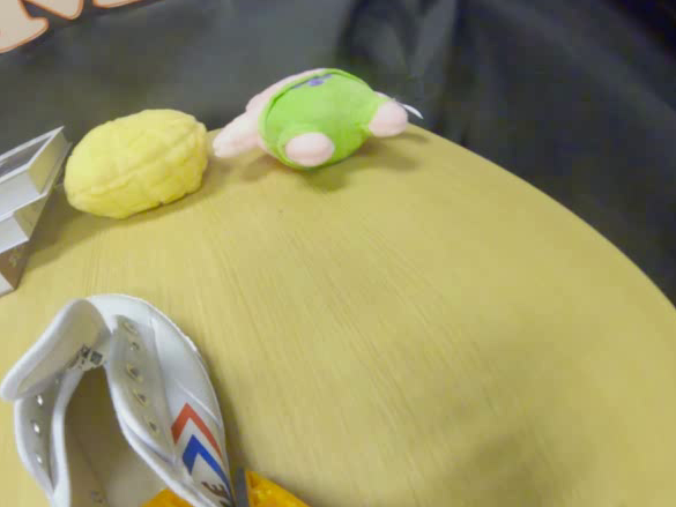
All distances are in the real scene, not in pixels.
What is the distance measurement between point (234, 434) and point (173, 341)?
0.212 ft

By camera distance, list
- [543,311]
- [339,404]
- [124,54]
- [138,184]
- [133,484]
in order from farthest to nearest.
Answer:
[124,54]
[138,184]
[543,311]
[339,404]
[133,484]

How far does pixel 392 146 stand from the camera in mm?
471

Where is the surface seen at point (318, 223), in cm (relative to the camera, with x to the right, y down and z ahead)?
(-1.6, -3.0, 32.8)

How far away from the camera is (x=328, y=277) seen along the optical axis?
0.871ft

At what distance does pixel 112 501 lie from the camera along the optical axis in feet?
0.369

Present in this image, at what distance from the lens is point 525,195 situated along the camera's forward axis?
1.193 feet

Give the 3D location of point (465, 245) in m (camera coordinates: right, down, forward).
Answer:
(0.101, -0.011, 0.291)

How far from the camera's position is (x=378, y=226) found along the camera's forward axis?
31.6 centimetres

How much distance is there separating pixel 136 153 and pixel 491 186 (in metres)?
0.360

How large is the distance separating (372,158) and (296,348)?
304 mm

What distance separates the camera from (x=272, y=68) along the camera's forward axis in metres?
0.710

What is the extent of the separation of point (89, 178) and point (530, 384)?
16.64 inches

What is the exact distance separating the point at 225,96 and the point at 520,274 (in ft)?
2.283

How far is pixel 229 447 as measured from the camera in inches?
6.15

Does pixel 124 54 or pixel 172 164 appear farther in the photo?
pixel 124 54

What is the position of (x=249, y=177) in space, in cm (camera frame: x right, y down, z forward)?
(-9.8, -10.4, 42.8)

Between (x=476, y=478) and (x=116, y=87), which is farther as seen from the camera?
(x=116, y=87)

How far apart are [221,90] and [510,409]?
78.8 centimetres

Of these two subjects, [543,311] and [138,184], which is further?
[138,184]

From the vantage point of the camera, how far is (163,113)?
38.5 cm

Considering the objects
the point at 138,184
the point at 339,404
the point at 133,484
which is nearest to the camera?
the point at 133,484

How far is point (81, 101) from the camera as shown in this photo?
23.90 inches
